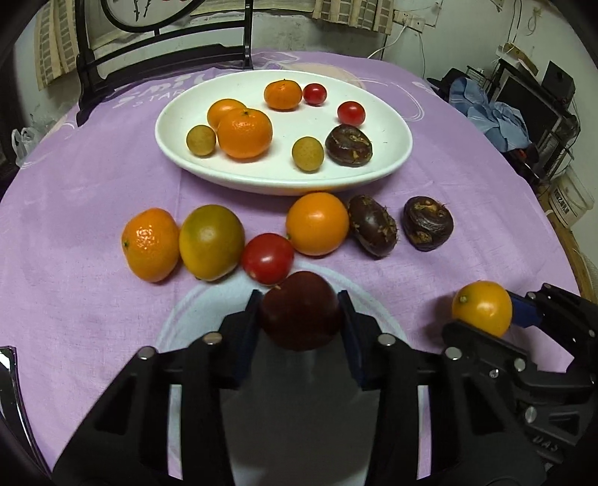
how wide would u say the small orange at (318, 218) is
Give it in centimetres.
Maybe 3.7 cm.
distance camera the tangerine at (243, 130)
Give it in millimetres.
Around 156 mm.
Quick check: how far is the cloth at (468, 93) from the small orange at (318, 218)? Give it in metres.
They're about 1.179 m apart.
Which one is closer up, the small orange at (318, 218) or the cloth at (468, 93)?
The small orange sits closer.
